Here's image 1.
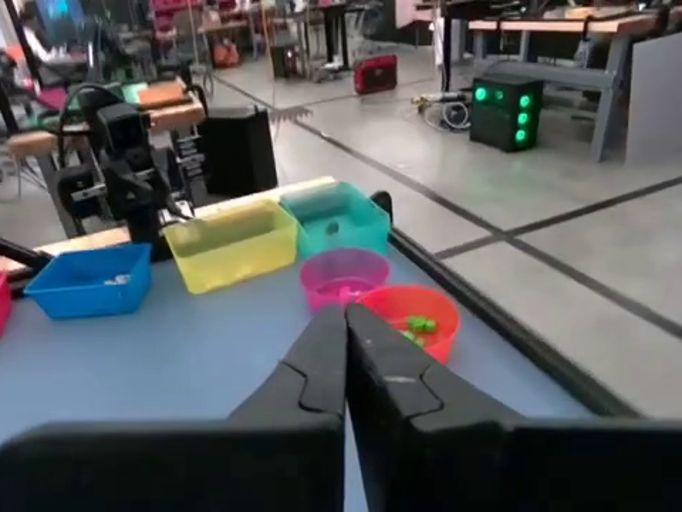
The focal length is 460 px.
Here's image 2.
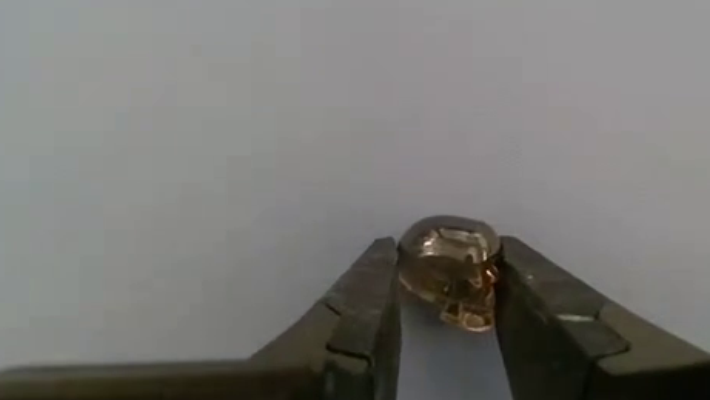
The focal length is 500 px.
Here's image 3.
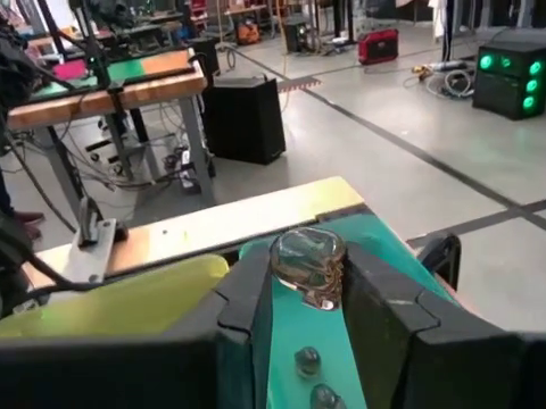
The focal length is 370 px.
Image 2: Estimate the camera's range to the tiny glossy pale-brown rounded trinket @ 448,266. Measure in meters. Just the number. 0.10
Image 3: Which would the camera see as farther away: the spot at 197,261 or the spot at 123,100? spot at 123,100
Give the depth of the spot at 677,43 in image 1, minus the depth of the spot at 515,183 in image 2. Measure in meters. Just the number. 2.79
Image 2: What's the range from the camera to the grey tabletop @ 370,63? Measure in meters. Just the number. 0.12
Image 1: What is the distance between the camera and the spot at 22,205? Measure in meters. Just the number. 3.24
